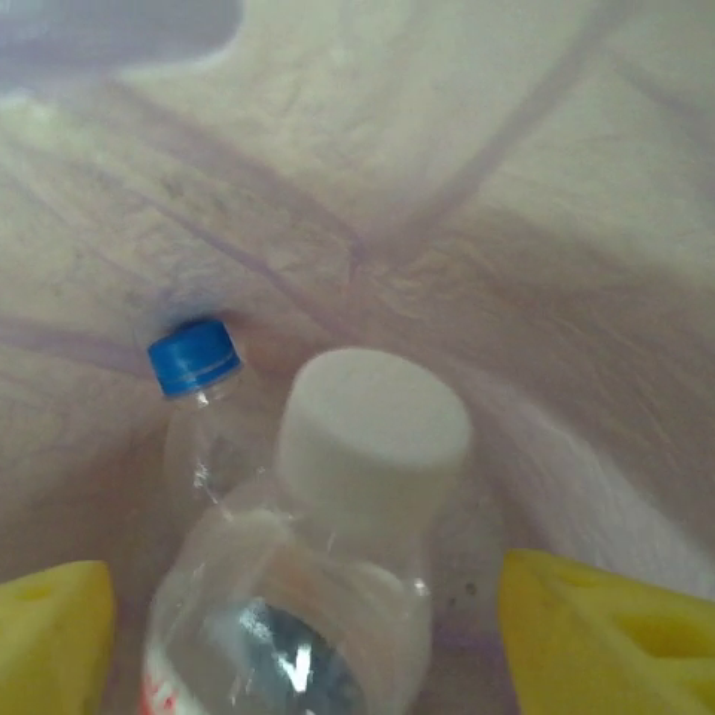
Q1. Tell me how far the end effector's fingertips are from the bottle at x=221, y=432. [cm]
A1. 12.8 cm

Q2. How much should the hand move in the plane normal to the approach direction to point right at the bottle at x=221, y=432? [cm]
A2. 2.9 cm to the left, then 4.4 cm down

